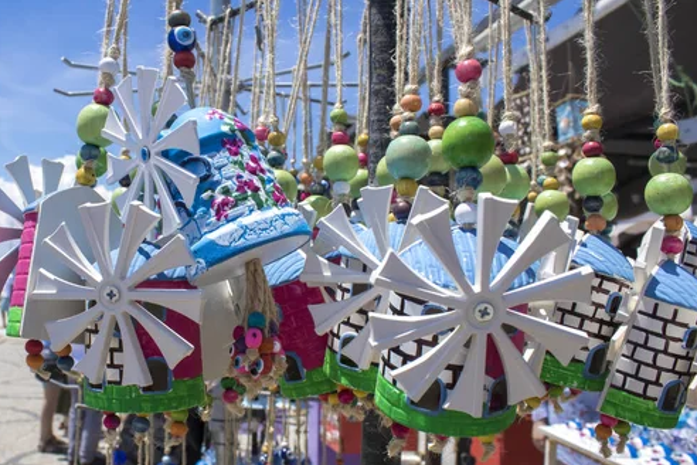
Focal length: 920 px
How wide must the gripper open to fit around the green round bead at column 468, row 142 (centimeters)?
2.6

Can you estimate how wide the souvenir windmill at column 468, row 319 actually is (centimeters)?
9.4

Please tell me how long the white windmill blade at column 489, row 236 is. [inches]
1.7

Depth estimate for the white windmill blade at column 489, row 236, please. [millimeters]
405

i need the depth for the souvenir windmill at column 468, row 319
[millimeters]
411

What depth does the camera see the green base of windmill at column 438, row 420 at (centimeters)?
42.7

